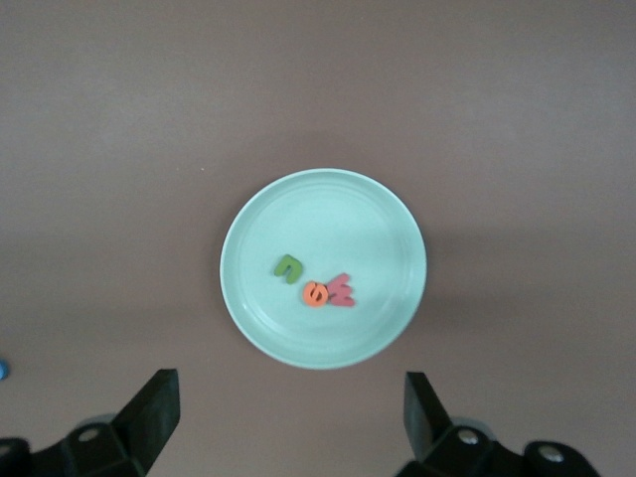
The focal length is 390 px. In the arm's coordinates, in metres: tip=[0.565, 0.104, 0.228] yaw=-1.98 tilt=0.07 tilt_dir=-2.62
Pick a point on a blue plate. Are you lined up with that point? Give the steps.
Blue plate: at (334, 219)
Where the gripper would land: (294, 264)
Gap right in the picture ~ 0.041 m
Gap up in the picture ~ 0.045 m
Picture right, in the arm's axes = (cos(yaw), sin(yaw)) = (cos(-1.98), sin(-1.98)) = (-0.398, -0.917)
Picture up, in the arm's axes = (-sin(yaw), cos(yaw)) = (0.917, -0.398)
Move = gap right * picture right + gap up * picture up = 0.041 * (-0.398, -0.917) + 0.045 * (0.917, -0.398) = (0.025, -0.056) m
Goal = tip + move = (0.565, 0.104) + (0.025, -0.056) = (0.590, 0.048) m
Distance to move = sqrt(0.025**2 + (-0.056)**2) = 0.061 m
Lined up (within 0.02 m)? 0.061 >= 0.02, so no
